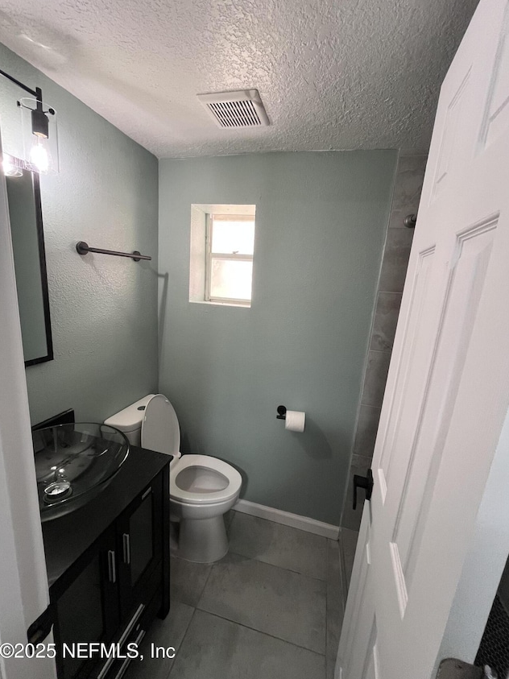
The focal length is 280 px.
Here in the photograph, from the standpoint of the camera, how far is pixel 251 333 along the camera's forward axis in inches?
68.3

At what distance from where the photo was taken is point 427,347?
593mm

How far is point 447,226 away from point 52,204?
1.36m

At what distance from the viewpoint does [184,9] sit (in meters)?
0.74

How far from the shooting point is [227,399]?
1.86 metres

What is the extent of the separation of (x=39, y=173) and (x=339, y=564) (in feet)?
8.08

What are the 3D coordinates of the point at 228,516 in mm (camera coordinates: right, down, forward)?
(-184, 1243, 1974)

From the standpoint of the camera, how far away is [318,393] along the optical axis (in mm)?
1695

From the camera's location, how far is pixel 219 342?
180cm

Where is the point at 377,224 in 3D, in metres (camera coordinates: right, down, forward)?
(0.63, -0.60, 1.45)

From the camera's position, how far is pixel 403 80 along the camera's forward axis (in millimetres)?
928

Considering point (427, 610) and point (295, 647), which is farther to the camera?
point (295, 647)

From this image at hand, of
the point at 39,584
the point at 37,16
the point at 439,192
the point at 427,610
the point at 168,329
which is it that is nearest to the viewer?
the point at 427,610

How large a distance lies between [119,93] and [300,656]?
251 cm

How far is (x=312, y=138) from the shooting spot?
134 centimetres

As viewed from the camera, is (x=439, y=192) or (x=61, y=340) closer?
(x=439, y=192)

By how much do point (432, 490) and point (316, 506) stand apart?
5.24 feet

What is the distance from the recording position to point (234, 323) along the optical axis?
1.75m

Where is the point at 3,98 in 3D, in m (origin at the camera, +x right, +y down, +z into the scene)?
(-0.82, -0.79, 0.92)

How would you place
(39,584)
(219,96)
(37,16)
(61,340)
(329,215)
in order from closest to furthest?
(39,584) → (37,16) → (219,96) → (61,340) → (329,215)

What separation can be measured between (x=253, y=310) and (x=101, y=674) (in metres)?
1.60

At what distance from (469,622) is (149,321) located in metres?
1.80

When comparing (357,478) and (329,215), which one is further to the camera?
(329,215)
